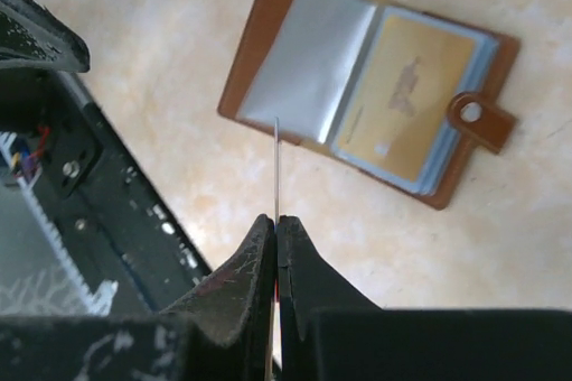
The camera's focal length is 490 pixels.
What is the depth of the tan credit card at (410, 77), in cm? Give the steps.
True size ≈ 8.5 cm
Endpoints: (373, 164), (432, 26)
Size in the image = √((432 - 373)² + (164 - 26)²) = 150 px
Depth = focal length · true size / size in the image = 490 · 8.5 / 150 = 27.8 cm
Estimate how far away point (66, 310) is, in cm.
44.9
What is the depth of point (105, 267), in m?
0.420
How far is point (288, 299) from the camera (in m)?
0.084
